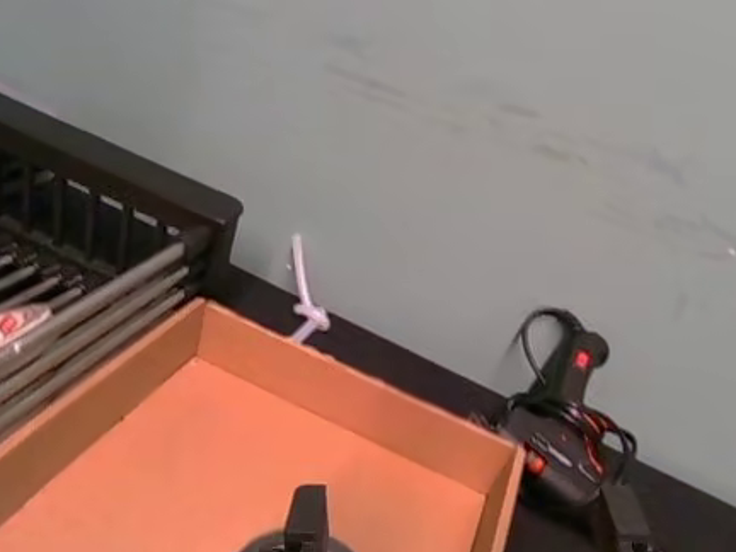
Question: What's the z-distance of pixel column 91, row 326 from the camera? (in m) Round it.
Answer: Maybe 0.31 m.

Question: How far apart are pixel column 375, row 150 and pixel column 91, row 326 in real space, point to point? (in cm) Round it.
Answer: Somewhere around 21 cm.

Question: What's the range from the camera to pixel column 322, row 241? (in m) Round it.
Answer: 0.48 m from the camera.

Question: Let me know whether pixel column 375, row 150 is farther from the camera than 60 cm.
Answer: no

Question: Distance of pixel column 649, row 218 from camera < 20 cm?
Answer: no

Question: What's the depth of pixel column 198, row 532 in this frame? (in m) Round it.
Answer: 0.30 m from the camera.

